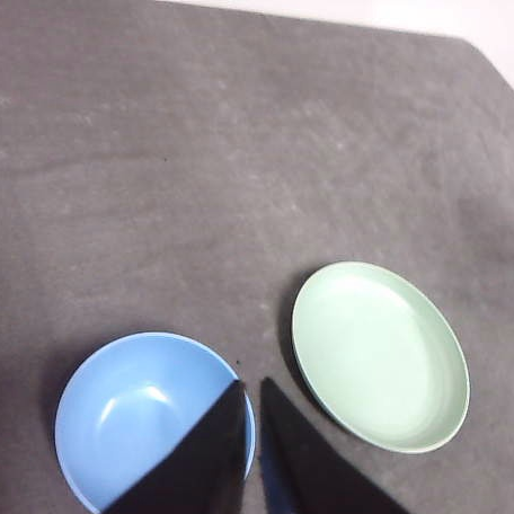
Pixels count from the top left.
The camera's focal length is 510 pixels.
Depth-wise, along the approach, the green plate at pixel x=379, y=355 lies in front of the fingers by 357 millimetres.
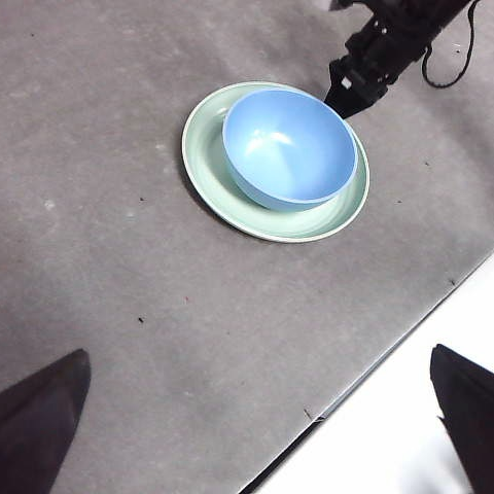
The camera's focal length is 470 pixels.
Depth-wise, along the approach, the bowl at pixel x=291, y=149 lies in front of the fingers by 413 millimetres.
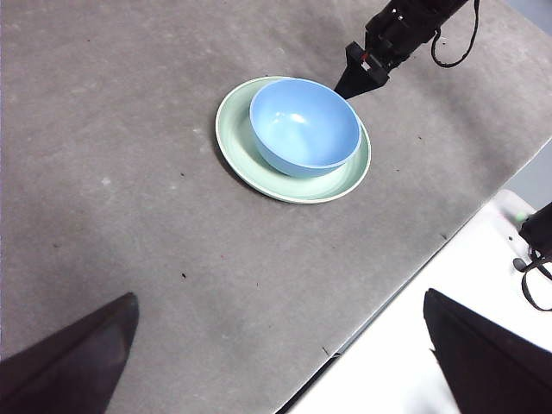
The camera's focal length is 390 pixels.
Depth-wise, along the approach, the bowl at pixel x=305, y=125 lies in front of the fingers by 416 millimetres.
